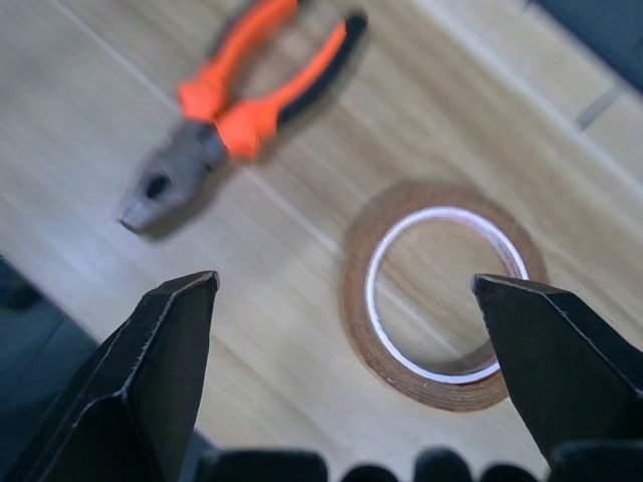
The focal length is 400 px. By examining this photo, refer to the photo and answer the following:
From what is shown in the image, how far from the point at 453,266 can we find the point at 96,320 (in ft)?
0.541

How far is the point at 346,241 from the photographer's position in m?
0.189

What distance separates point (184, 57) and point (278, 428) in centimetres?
17.9

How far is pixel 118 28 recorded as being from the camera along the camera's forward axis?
18.9 centimetres

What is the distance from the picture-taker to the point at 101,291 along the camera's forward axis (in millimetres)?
170

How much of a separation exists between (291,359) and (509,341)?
0.361 feet

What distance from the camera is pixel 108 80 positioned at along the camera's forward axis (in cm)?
18.3

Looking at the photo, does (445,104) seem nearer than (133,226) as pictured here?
No

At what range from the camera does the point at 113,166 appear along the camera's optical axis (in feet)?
0.578

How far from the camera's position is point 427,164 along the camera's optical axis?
0.201 m

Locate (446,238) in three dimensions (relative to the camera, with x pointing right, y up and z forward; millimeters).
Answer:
(65, 1, 197)

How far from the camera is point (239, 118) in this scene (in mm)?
172

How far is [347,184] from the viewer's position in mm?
193

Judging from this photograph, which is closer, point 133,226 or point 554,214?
point 133,226

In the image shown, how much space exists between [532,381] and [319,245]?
0.119 metres

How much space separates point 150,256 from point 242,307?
0.046 meters

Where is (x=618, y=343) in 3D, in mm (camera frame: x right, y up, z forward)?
(50, -17, 65)

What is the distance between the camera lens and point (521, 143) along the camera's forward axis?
0.210 meters

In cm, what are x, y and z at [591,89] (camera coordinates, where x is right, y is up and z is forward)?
(15.5, 8.6, 22.2)

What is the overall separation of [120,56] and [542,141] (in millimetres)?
219
